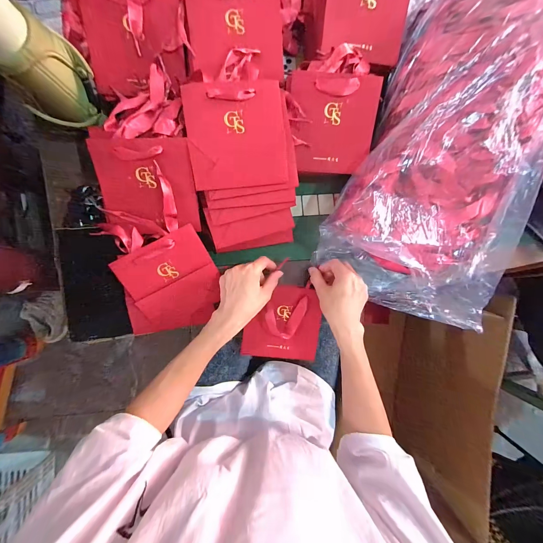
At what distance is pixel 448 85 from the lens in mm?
363

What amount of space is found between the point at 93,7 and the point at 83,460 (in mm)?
594

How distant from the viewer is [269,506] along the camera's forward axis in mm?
245

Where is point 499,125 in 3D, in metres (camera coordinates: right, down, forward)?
(0.322, -0.206, 0.353)

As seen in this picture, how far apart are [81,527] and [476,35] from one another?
29.72 inches

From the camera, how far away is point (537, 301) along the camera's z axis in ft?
2.280

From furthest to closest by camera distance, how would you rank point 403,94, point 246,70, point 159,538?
point 403,94 > point 246,70 > point 159,538

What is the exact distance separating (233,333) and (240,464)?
0.530 feet

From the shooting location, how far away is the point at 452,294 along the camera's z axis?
459 millimetres

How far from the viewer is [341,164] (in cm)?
41.8

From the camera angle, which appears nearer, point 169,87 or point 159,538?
point 159,538

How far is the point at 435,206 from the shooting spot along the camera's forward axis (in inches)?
15.91

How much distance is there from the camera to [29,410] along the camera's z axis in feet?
2.732

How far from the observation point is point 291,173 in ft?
1.259

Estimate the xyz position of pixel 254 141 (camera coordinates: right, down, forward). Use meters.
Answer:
(-0.025, -0.192, 0.368)

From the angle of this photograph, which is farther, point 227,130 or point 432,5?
point 432,5

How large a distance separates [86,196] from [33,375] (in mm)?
796

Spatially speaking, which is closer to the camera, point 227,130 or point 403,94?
point 227,130

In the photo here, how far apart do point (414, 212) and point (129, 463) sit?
514 mm

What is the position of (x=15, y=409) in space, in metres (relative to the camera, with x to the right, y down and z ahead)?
(-0.830, 0.448, 0.810)

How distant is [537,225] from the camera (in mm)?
475

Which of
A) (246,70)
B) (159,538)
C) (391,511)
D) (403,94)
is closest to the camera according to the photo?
(159,538)

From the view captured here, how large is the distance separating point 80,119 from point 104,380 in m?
0.835
